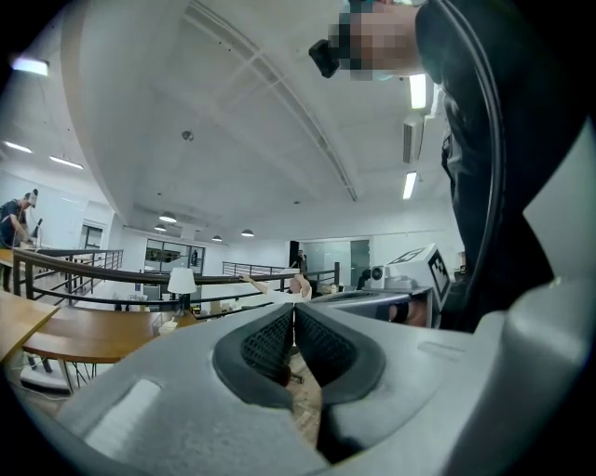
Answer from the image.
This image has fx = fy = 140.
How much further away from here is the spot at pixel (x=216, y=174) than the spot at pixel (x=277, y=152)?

roughly 2.2 feet

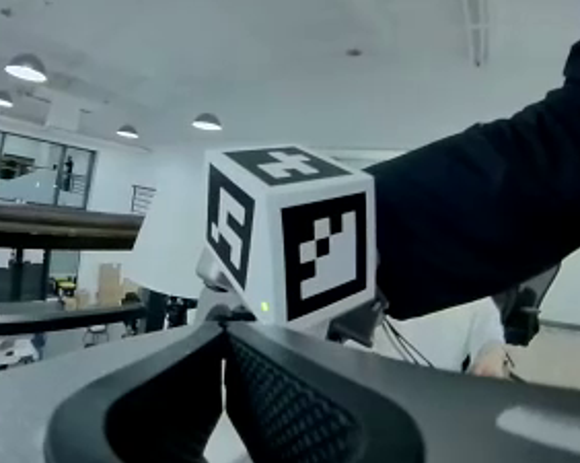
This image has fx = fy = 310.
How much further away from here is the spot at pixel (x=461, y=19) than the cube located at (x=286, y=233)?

roughly 10.0 feet

